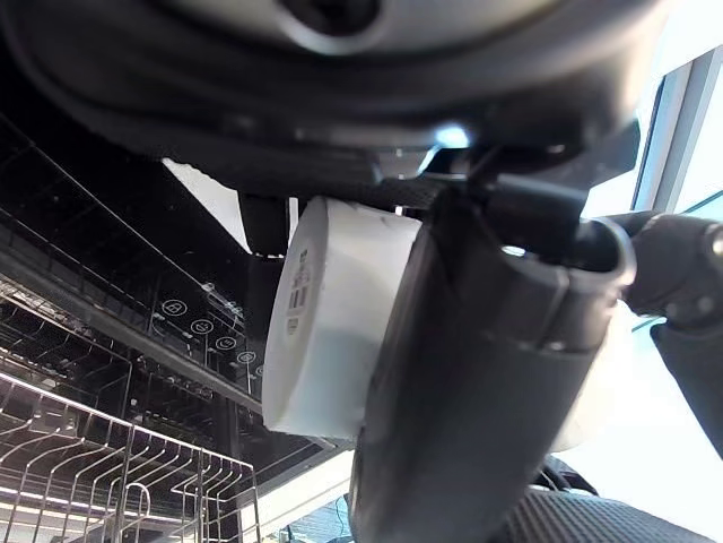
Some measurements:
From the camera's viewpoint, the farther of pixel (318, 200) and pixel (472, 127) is pixel (318, 200).
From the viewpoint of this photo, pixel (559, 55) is forty-two millimetres away.
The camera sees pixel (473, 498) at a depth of sixty-one millimetres.
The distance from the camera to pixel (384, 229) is eighty-eight millimetres.
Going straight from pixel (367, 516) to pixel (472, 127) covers seventy-six millimetres.
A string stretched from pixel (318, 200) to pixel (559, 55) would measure sixty-three millimetres.
